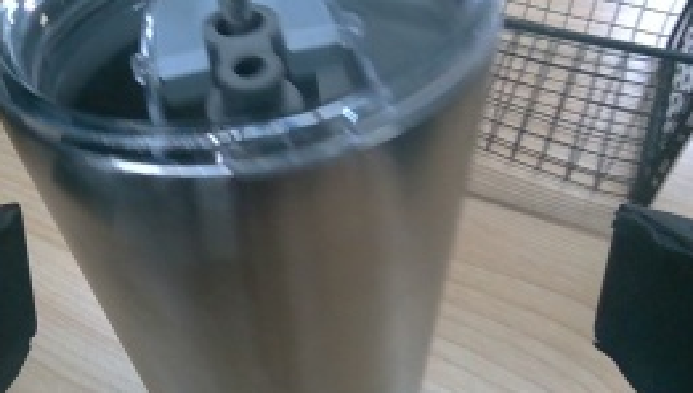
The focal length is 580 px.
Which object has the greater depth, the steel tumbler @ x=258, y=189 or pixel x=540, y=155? Probably pixel x=540, y=155.
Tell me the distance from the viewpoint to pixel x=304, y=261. It's roughly 8.6 centimetres from the lens.
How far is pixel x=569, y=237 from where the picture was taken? I'd estimate 26.9 centimetres.
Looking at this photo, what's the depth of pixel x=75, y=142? Depth: 7.3 centimetres.
